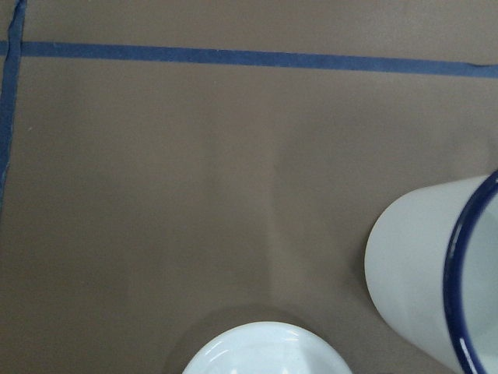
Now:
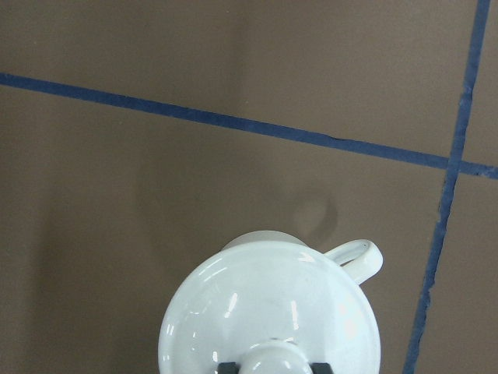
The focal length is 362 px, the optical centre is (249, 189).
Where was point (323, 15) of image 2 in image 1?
out of view
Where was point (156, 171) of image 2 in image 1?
[270, 138]
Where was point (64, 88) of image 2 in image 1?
[133, 50]
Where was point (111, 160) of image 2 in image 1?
[209, 133]
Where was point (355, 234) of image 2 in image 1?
out of view
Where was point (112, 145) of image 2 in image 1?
[207, 113]
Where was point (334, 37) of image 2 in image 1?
out of view
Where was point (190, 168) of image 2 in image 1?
[312, 127]
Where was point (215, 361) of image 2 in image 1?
out of view
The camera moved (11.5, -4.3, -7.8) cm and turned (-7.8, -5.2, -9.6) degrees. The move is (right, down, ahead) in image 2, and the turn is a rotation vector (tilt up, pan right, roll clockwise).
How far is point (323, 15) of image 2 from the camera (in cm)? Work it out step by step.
Same point in image 1: out of view, so can't triangulate
Depth ≈ 28.4 cm
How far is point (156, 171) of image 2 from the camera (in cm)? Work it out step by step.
Same point in image 1: (270, 138)
Lens distortion: small
Corrected for the turn = (270, 138) rotated by (7.8, 5.2, 9.6) degrees = (317, 93)
Parallax in x = 317 - 156 = 161 px
Pixels from centre = 317 - 249 = 68 px
Depth = (focal length · move right - pixels from centre · move ahead) / parallax = (362 · 11.5 - 68 · (-7.8)) / 161 = (4163 - (-530.4)) / 161 = 4693.4 / 161 = 29.2 cm
